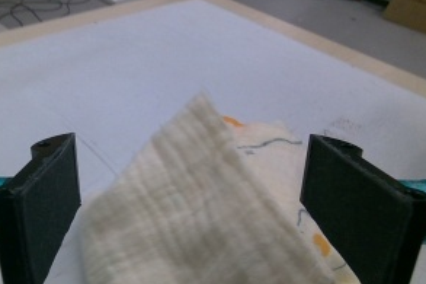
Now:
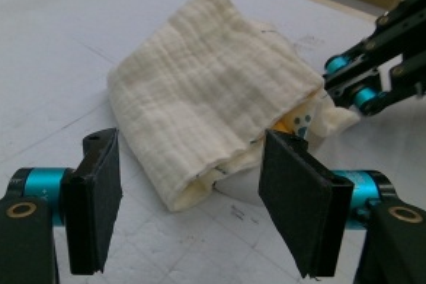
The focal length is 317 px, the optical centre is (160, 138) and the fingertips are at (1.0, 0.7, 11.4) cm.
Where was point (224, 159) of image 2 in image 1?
out of view
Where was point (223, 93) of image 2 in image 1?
[207, 260]
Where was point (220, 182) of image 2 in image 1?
out of view
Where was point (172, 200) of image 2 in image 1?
out of view
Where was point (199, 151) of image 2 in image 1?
out of view
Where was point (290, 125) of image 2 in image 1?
out of view
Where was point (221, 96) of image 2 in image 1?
[206, 264]
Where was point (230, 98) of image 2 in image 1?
[215, 271]
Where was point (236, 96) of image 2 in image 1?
[221, 273]
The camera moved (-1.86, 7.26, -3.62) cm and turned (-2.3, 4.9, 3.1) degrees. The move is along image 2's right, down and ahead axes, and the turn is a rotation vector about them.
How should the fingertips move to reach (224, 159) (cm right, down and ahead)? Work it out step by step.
Match in image 1: out of view, so can't triangulate
Estimated depth ≈ 15.9 cm
Right of the camera = (x - centre x) * depth / focal length = (224 - 160) * 15.9 / 317 = 3.2 cm
Down from the camera = (y - centre y) * depth / focal length = (159 - 138) * 15.9 / 317 = 1.1 cm
From the fingertips = (right, down, depth) - fingertips = (3.2, 1.1, 15.9) - (1.0, 0.7, 11.4) = (2.2, 0.4, 4.5) cm
Between the fingers? no
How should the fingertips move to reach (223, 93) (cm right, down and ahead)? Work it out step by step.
Match in image 1: (207, 260)
Lens distortion: small
With the camera's turn undone = (207, 260) rotated by (2.3, -4.9, -3.1) degrees = (185, 243)
Disparity in y = 243 - 93 = 150 px
Pixels from centre = 243 - 138 = 105 px
Depth = (focal length * move down - pixels from centre * move ahead) / disparity = (317 * 7.26 - 105 * (-3.62)) / 150 = (2301.42 - (-380.1)) / 150 = 2681.52 / 150 = 17.9 cm
Right of the camera = (x - centre x) * depth / focal length = (223 - 160) * 17.9 / 317 = 3.6 cm
Down from the camera = (y - centre y) * depth / focal length = (93 - 138) * 17.9 / 317 = -2.5 cm
From the fingertips = (right, down, depth) - fingertips = (3.6, -2.5, 17.9) - (1.0, 0.7, 11.4) = (2.6, -3.2, 6.5) cm
Between the fingers? no
